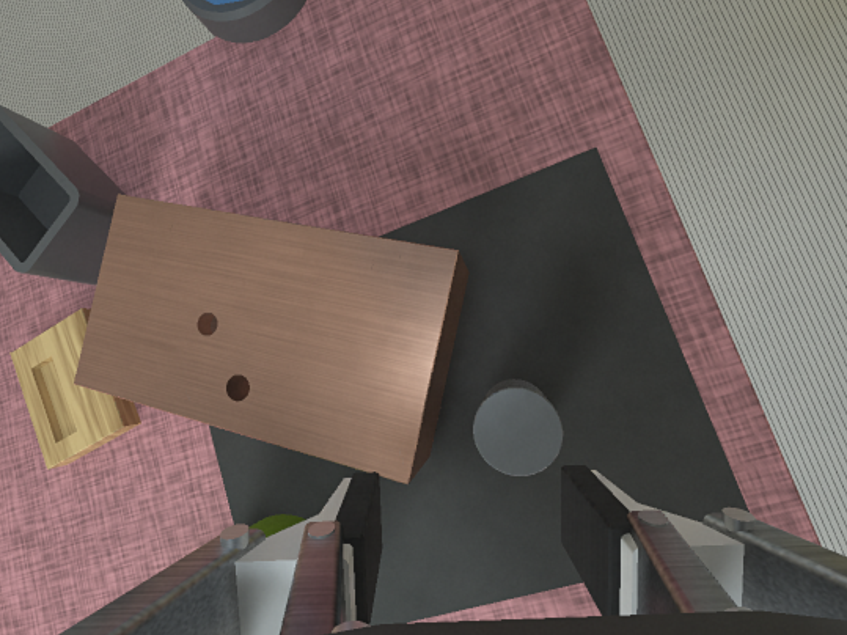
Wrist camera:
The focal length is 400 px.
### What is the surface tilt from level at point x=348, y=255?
About 0°

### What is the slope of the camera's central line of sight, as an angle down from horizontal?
About 77°

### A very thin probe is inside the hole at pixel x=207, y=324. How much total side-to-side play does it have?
About 0.5 in

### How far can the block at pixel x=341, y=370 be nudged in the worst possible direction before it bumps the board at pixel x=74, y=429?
About 0.8 in

